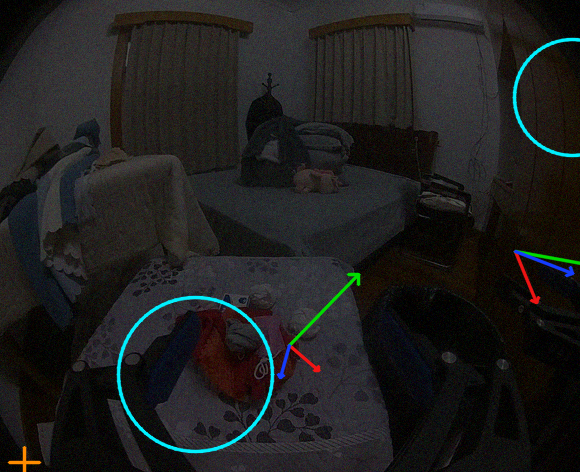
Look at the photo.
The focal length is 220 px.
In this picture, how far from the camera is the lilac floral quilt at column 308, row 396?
Maybe 27.6 centimetres.
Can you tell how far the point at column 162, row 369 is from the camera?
That's 7.0 centimetres.
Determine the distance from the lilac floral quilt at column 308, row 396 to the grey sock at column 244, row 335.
13.7 centimetres
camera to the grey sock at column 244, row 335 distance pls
Estimated at 27.4 centimetres.
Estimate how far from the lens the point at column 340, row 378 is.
The point at column 340, row 378 sits about 30.0 centimetres away.
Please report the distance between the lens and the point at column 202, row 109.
It's roughly 212.0 centimetres from the lens.
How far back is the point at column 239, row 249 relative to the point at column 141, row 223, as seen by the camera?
Just about 56.6 centimetres.
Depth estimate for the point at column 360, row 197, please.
The depth is 134.3 centimetres.
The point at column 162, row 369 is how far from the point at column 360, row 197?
About 141.4 centimetres, straight-line.
